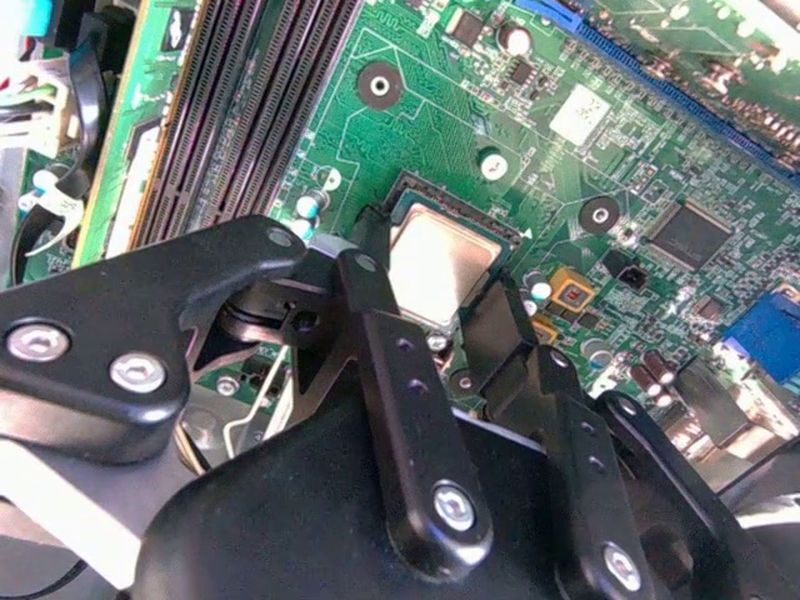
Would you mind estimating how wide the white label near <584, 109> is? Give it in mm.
11 millimeters

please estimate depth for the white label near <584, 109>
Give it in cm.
13.4 centimeters

